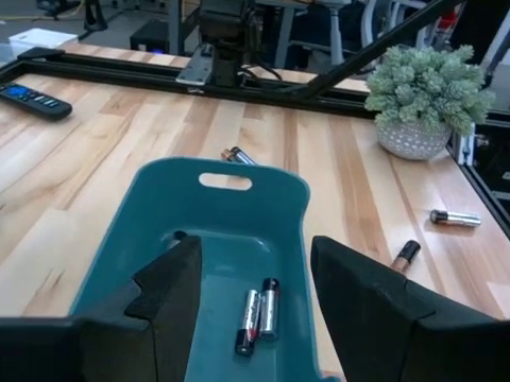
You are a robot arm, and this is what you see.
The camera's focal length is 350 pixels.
Is the straight-line distance from the robot's fingertips to the silver battery seen at (448, 218) more than 21 cm?
(A) No
(B) Yes
Answer: (B) Yes
If the gripper stays put, must the black-and-copper battery seen at (408, 250) move to the right to align with it?
(A) Yes
(B) No
Answer: (B) No
If the robot picked up the teal bin seen at (248, 222), which horizontal direction would it need to carry it to reach the black-and-copper battery seen at (408, 250)?
(A) left
(B) right
Answer: (B) right
Is 9 cm forward too far, in the sense that the gripper's fingertips would go past the black-and-copper battery seen at (408, 250)?
(A) Yes
(B) No
Answer: (B) No
